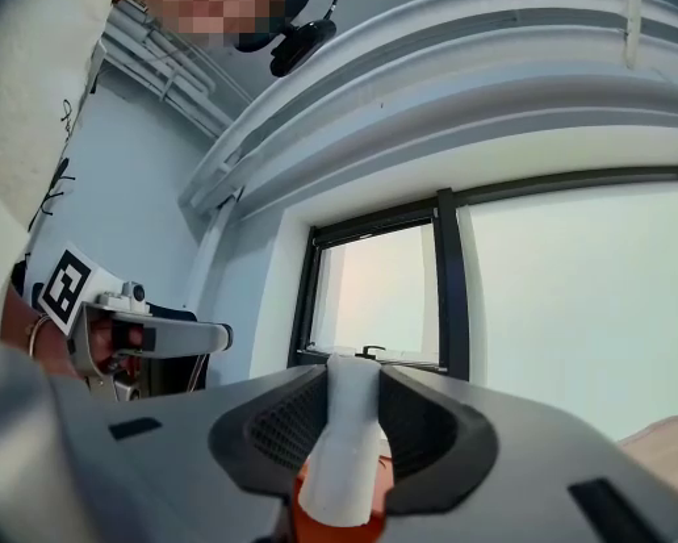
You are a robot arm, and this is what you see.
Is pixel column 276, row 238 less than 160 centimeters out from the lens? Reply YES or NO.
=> YES
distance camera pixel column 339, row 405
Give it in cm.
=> 9.6 centimeters
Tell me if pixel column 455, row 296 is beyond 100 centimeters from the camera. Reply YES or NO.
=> NO
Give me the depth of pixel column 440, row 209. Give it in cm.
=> 86.0 centimeters
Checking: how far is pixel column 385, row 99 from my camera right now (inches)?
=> 26.2 inches
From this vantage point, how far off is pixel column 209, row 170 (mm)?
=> 1163 millimeters
